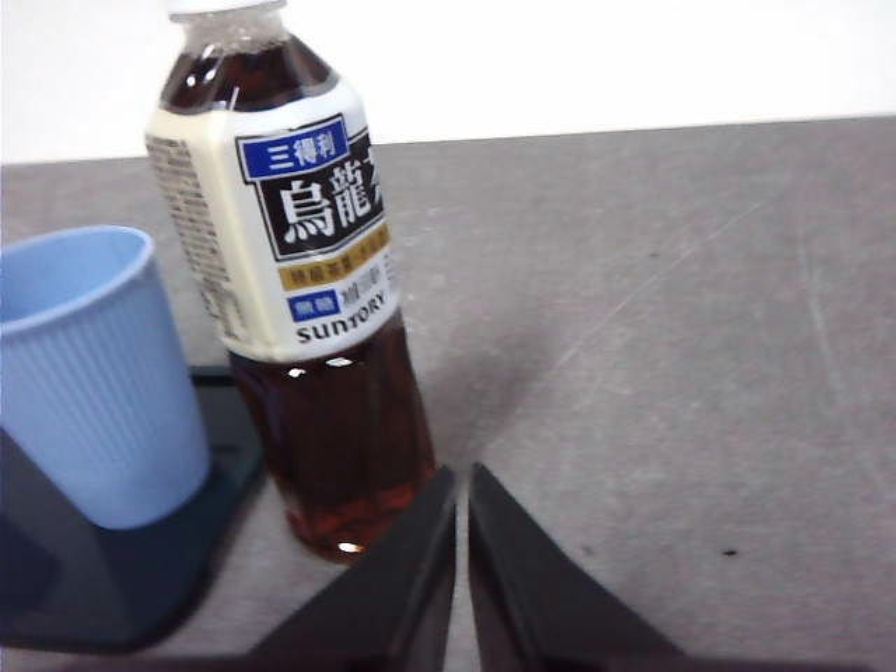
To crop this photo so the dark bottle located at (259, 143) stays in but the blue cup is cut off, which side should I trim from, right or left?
left
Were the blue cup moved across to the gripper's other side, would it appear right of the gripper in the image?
yes
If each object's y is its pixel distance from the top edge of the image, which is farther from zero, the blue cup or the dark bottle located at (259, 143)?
the blue cup
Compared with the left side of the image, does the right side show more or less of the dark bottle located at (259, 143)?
less
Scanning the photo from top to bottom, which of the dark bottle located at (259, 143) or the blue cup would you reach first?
the dark bottle
